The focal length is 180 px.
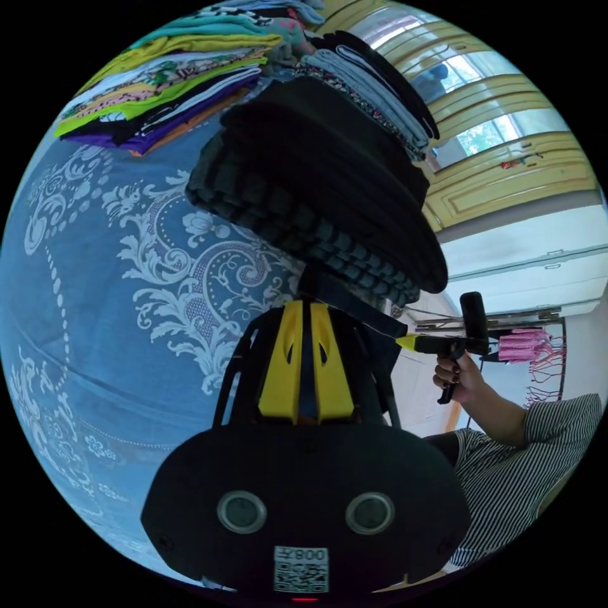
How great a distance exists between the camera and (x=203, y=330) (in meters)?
0.232

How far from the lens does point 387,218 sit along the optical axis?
222 mm

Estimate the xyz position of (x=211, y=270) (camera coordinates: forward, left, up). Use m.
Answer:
(0.245, 0.145, 0.062)

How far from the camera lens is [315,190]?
19.1cm

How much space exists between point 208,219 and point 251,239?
84mm

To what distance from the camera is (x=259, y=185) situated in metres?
0.177

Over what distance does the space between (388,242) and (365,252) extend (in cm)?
4.2

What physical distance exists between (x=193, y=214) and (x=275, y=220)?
0.154 metres

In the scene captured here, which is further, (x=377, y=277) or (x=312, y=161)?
(x=377, y=277)

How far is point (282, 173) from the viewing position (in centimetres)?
17.5

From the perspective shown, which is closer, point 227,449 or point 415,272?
point 227,449

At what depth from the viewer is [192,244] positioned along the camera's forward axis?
0.766 ft

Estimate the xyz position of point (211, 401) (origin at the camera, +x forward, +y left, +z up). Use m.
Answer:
(0.221, 0.140, -0.135)

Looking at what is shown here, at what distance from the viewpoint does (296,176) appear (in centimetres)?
17.8

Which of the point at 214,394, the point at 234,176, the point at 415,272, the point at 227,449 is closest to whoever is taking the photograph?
the point at 227,449

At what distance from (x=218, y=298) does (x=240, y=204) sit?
0.136 metres

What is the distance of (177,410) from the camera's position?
0.195 metres

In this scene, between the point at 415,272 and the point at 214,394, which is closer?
the point at 214,394

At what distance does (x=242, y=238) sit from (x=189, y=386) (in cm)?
24.6

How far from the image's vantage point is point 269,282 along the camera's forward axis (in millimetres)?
289

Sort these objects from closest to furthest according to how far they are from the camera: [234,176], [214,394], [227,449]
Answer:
[227,449]
[234,176]
[214,394]

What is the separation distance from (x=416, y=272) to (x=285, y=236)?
0.262 m

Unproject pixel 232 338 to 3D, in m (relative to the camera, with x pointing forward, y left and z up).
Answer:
(0.250, 0.111, -0.042)
